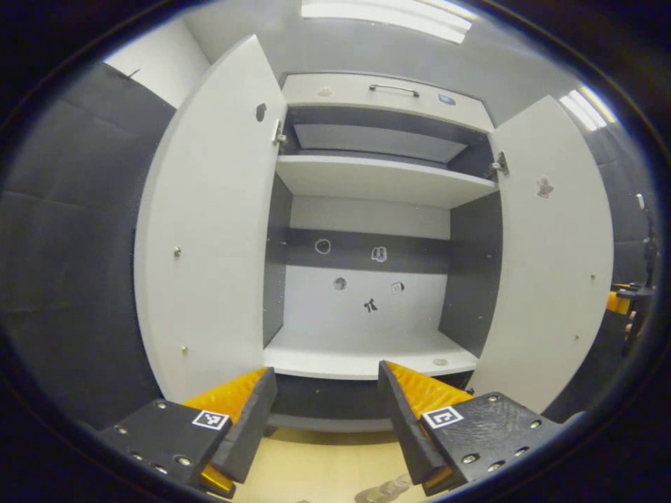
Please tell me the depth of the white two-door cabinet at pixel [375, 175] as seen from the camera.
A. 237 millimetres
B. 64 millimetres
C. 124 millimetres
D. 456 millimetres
D
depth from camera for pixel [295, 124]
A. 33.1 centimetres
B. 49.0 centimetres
B
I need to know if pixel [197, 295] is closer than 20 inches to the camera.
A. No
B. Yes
B
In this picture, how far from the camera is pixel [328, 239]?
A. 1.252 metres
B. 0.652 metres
B
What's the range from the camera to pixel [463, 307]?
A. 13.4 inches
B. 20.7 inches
B
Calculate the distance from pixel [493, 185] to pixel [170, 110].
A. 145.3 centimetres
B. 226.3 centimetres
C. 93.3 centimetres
A
